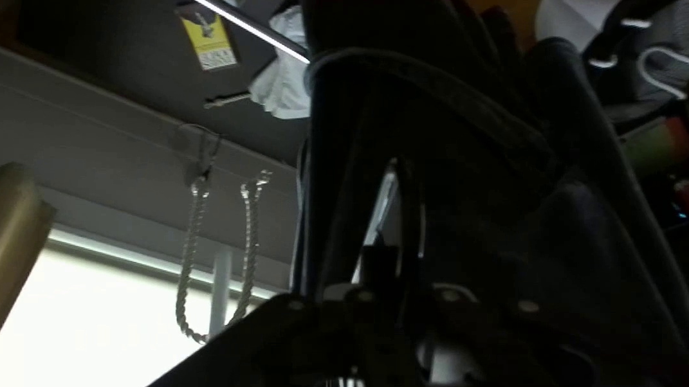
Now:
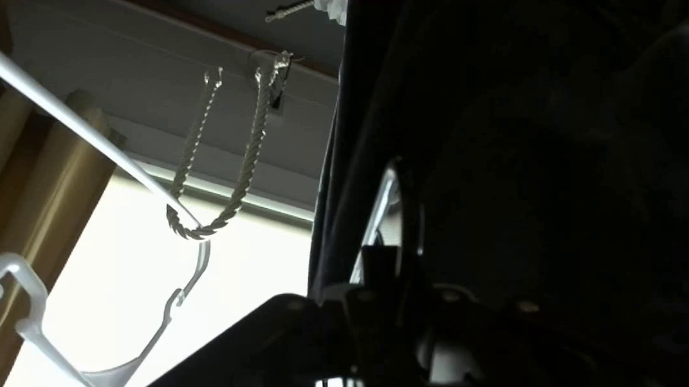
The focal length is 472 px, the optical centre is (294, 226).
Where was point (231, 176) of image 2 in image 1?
[162, 248]
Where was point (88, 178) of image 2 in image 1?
[20, 251]
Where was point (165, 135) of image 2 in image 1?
[96, 207]
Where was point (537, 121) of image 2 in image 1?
[468, 240]
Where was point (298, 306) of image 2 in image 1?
on the gripper
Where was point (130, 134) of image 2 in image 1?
[61, 206]
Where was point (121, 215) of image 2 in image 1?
[48, 289]
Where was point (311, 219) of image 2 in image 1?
[239, 288]
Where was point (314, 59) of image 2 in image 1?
[247, 142]
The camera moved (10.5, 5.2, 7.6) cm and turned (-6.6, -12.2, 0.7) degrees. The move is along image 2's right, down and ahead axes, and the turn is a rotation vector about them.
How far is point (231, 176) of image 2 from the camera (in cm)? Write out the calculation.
Same point in image 1: (162, 248)
Lens distortion: small
Corrected for the turn = (162, 248) rotated by (6.6, 12.2, -0.7) degrees = (266, 194)
Parallax in x = 266 - 231 = 35 px
Pixels from centre = 266 - 294 = -28 px
Depth = (focal length * move right - pixels from centre * move ahead) / parallax = (472 * 10.5 - (-28) * 7.6) / 35 = (4956 - (-212.8)) / 35 = 5168.8 / 35 = 147.7 cm
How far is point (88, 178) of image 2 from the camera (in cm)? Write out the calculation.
Same point in image 1: (20, 251)
Lens distortion: small
Corrected for the turn = (20, 251) rotated by (6.6, 12.2, -0.7) degrees = (141, 199)
Parallax in x = 141 - 88 = 53 px
Pixels from centre = 141 - 294 = -153 px
Depth = (focal length * move right - pixels from centre * move ahead) / parallax = (472 * 10.5 - (-153) * 7.6) / 53 = (4956 - (-1162.8)) / 53 = 6118.8 / 53 = 115.4 cm
